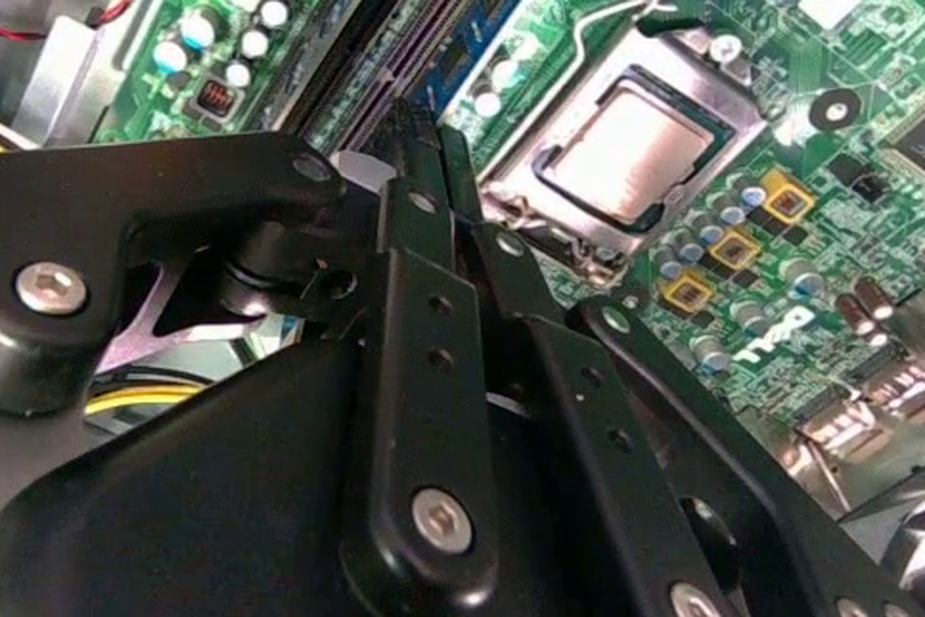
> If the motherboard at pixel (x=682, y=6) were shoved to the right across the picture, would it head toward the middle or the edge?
the edge
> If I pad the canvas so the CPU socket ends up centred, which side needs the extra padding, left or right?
right
